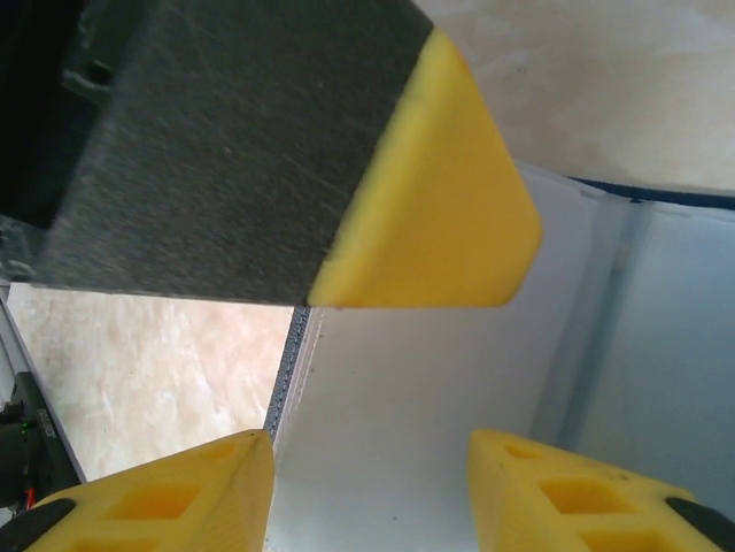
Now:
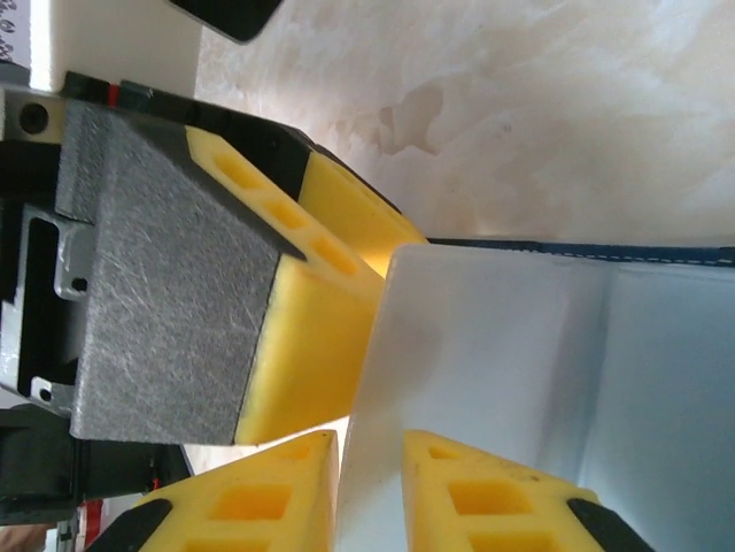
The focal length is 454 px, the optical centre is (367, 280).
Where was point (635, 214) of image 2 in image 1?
[678, 153]
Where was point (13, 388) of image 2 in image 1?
out of view
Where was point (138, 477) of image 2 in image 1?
[10, 488]
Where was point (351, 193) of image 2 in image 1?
hidden
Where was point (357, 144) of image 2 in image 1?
hidden
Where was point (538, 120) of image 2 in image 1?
[560, 60]
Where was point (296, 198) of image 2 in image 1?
hidden
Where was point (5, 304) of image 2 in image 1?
out of view
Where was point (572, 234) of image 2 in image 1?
[602, 177]
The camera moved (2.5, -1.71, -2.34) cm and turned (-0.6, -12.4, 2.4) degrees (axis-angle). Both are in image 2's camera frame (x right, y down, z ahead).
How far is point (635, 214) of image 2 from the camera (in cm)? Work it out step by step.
In image 1: (678, 153)
Lens distortion: small
Without the rotation = (678, 153) rotated by (0.6, 12.4, -2.4) degrees = (845, 103)
Shift in x = 845 - 635 = 210 px
Pixels from centre = 845 - 367 = 478 px
Depth = (focal length × move right - pixels from centre × move ahead) / shift = (454 × 2.5 - 478 × (-2.34)) / 210 = (1135 - (-1118.52)) / 210 = 2253.52 / 210 = 10.7 cm
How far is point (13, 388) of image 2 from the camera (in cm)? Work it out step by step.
In image 1: out of view, so can't triangulate
Depth ≈ 9.1 cm
